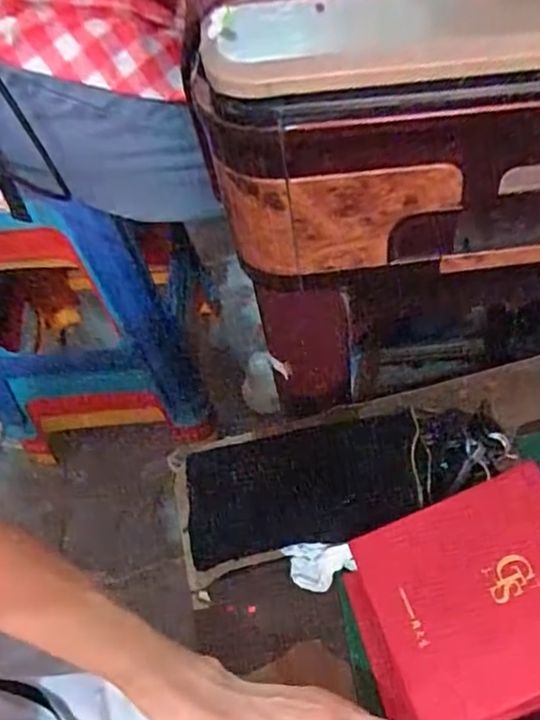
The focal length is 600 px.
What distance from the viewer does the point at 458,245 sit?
1.363ft

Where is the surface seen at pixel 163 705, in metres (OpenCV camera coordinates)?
(-0.061, 0.193, 0.306)

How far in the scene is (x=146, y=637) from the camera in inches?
13.21

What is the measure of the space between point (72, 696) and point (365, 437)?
305 mm

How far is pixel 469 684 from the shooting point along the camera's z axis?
0.307 m

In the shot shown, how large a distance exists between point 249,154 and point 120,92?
0.350 m

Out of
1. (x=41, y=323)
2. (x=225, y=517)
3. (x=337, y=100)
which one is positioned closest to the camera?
(x=337, y=100)

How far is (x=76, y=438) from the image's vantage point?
3.527 ft

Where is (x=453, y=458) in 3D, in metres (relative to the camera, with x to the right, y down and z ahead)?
(0.149, 0.082, 0.465)

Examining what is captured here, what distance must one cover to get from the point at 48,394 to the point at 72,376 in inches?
2.28

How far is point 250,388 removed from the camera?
1087mm

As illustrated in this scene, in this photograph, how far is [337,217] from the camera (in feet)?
1.295

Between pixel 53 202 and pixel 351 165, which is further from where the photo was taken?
pixel 53 202

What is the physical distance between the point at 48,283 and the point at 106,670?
1.026m

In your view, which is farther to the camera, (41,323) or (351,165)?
(41,323)

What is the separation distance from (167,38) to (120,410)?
542 millimetres

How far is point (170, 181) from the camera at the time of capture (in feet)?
2.511

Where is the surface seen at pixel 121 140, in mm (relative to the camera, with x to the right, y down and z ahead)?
(-140, -198, 711)

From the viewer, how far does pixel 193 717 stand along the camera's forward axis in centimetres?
29.6

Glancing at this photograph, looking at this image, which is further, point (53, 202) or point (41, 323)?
point (41, 323)

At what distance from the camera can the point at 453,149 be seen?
365 mm

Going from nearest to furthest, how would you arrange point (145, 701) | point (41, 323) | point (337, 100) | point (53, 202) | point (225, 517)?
point (145, 701) → point (337, 100) → point (225, 517) → point (53, 202) → point (41, 323)

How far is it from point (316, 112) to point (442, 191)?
86 millimetres
